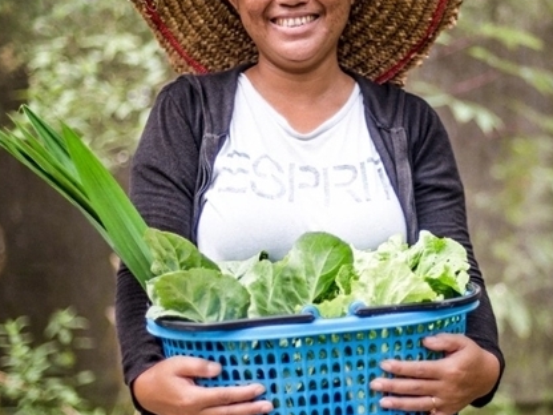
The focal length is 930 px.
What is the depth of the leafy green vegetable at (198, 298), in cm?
136.8
